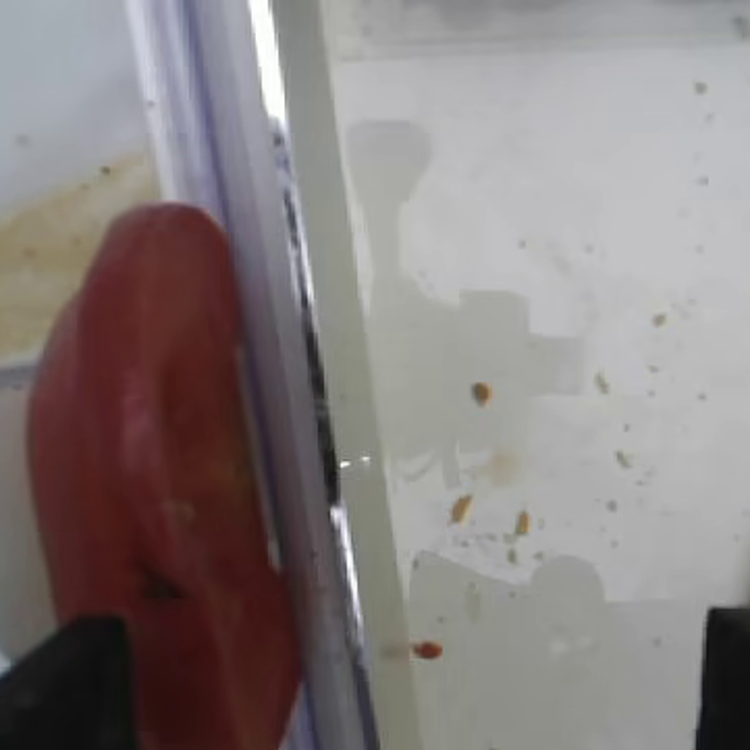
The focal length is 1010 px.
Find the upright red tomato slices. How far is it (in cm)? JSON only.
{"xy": [163, 564], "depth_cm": 13.9}
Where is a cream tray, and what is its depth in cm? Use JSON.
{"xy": [618, 312], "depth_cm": 19.6}
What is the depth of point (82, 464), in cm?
13.8
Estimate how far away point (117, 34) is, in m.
0.178
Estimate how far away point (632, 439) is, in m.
0.203
